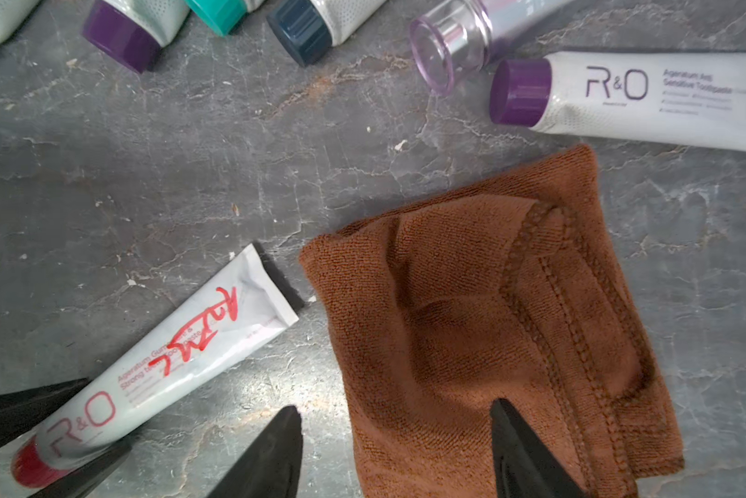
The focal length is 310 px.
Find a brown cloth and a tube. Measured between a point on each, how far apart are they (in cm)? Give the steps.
Brown cloth: at (472, 290), depth: about 12.6 cm
Tube: at (743, 101), depth: about 14.8 cm
Difference in the image plane: about 15.8 cm
Depth difference = 14.8 - 12.6 = 2.2 cm
Distance = sqrt(difference in the image plane^2 + depth difference^2) = sqrt(15.8^2 + 2.2^2) = 16.0 cm
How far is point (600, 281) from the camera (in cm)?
14.5
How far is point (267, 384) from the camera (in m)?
0.182
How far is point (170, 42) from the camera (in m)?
0.177
